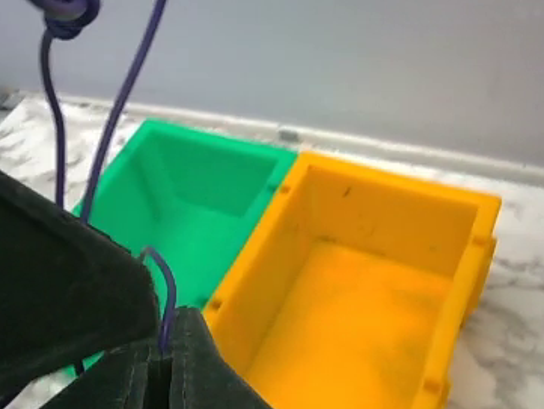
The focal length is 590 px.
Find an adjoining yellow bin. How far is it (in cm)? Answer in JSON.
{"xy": [347, 295], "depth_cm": 39.1}
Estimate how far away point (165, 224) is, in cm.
46.1
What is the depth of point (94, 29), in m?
0.55
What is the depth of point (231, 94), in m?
0.53
